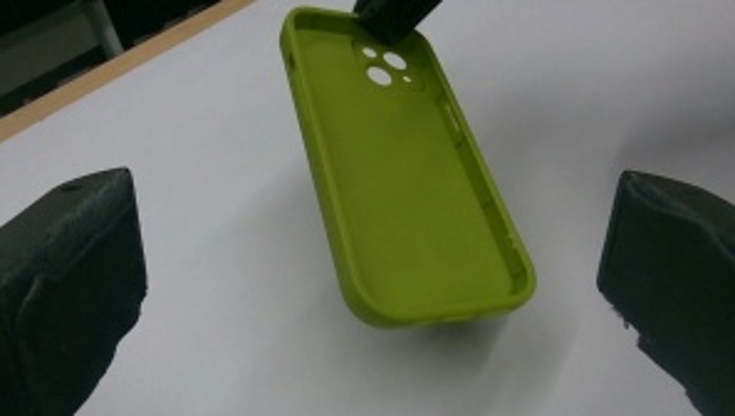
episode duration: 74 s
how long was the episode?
The episode lasted 74 s.

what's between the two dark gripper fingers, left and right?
A green phone case is between them, over the white surface.

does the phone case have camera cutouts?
Yes, it does.

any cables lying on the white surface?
No, none visible.

Depth to the case seen at (407, 169), please. Roughly is fine.
23 centimetres.

